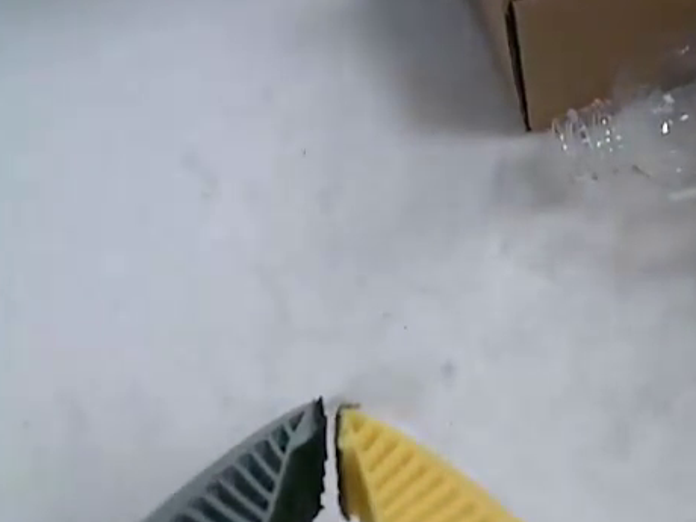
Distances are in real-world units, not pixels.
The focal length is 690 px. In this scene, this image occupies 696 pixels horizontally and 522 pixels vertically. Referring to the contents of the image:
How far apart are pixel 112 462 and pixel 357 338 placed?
76 mm

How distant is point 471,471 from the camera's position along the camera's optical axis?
16.0cm

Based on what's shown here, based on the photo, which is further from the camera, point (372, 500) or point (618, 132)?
point (618, 132)

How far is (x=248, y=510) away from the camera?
0.332ft

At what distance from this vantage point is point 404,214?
0.194 m

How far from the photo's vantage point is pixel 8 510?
0.624ft

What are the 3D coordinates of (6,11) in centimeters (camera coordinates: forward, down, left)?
(27.8, -9.8, 13.5)

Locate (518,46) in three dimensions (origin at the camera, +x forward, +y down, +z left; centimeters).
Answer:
(16.2, -5.0, -4.0)

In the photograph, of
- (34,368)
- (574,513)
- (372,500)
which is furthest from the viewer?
(34,368)

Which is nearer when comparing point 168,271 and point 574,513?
point 574,513

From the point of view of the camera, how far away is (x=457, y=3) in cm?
22.4

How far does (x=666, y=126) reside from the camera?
178mm

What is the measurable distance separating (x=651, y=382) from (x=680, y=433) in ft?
0.041

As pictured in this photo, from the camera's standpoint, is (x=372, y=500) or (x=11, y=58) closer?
(x=372, y=500)

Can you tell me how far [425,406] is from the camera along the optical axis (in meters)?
0.169

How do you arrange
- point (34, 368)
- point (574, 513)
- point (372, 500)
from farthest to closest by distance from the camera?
point (34, 368) → point (574, 513) → point (372, 500)

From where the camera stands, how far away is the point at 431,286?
18.2 cm

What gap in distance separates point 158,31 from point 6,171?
73 millimetres

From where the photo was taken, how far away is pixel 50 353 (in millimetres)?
209

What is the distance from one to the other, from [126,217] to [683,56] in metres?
0.167

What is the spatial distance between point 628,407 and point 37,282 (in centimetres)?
17.9

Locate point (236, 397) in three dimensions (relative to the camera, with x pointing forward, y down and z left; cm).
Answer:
(18.5, 3.7, 3.0)

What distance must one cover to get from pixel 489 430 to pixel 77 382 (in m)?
0.121
